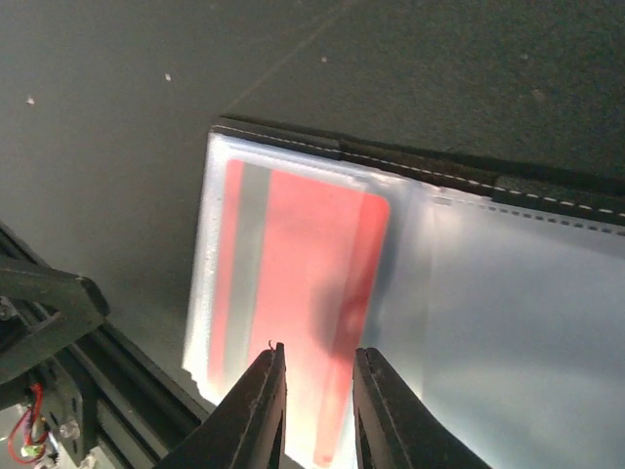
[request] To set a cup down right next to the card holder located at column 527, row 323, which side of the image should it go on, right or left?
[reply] Right.
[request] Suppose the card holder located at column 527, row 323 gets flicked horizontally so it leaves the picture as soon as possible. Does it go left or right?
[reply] Right.
